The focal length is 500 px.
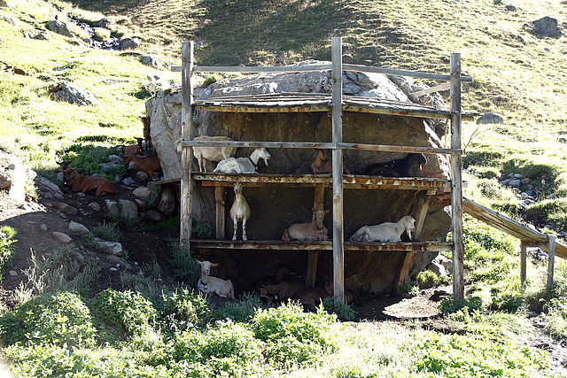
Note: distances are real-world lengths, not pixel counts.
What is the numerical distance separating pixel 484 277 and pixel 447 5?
37.5 meters

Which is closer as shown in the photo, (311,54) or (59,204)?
(59,204)

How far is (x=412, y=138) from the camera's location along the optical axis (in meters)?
14.1

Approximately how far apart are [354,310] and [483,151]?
15.3 meters

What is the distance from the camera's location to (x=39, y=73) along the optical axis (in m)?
26.0

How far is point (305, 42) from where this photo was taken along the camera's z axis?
128 ft

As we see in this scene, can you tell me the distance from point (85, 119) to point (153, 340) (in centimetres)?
1590

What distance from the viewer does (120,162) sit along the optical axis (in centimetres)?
1716

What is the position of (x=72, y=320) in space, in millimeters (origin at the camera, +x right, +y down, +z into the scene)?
(-3224, 2014, 7672)

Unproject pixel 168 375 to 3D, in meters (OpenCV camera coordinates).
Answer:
(-1.49, 2.42, 6.52)

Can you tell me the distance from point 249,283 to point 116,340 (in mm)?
6180

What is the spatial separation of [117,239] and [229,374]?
610 cm

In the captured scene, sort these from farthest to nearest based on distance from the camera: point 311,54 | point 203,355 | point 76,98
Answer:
point 311,54
point 76,98
point 203,355

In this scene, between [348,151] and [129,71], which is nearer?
[348,151]

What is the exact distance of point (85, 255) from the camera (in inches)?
406

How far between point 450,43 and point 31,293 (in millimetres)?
36329

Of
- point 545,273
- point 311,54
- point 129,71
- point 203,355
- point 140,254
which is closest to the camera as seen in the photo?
point 203,355

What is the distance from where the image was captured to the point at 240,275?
551 inches

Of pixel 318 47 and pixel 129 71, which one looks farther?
pixel 318 47

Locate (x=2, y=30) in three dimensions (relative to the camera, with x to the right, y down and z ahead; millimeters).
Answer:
(-18164, -10241, 32469)

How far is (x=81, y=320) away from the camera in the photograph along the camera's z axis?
770 cm

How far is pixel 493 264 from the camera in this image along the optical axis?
612 inches

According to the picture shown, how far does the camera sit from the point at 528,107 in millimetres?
31891
